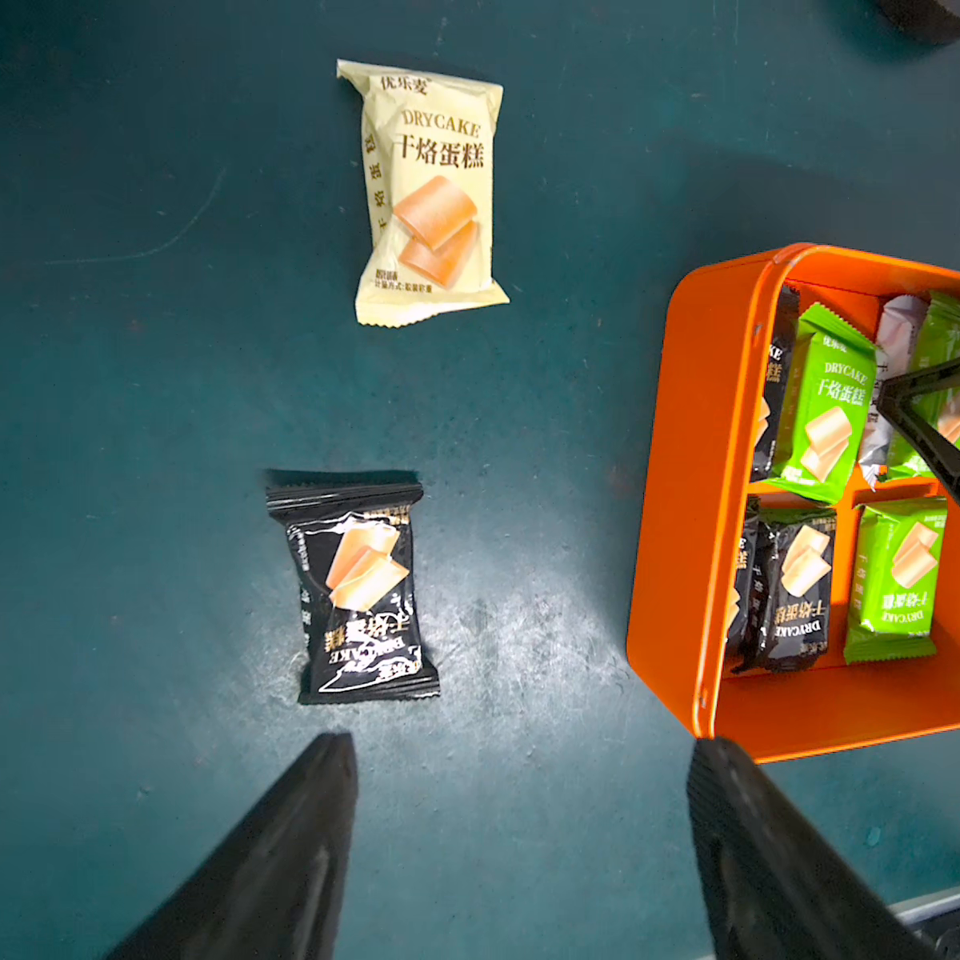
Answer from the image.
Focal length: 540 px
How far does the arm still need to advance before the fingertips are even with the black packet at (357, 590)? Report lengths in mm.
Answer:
90 millimetres
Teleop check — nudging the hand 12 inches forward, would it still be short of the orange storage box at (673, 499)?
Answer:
nope
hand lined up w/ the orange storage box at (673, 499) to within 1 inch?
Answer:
nope
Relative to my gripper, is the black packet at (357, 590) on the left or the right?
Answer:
left
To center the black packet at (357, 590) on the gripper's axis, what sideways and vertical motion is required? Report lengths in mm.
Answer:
60 millimetres left and 34 millimetres down
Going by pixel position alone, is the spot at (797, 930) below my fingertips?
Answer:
yep
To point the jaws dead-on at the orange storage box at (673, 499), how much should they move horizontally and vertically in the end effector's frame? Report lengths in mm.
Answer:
59 millimetres right and 21 millimetres down
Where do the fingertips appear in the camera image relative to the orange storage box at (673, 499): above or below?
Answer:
below
